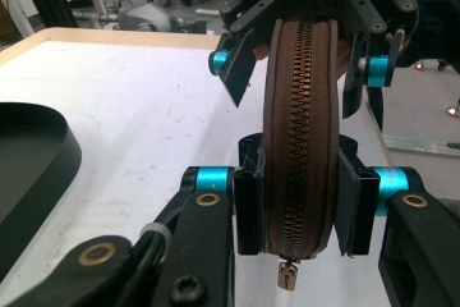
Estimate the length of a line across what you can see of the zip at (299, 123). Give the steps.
Actual size ≈ 10.1 cm
Opposite edges: (289, 289), (306, 21)
Size in pixels = sqrt((306 - 289)^2 + (289 - 21)^2) = 269 px
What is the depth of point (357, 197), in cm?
7.4
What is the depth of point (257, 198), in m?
0.079
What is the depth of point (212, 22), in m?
2.386
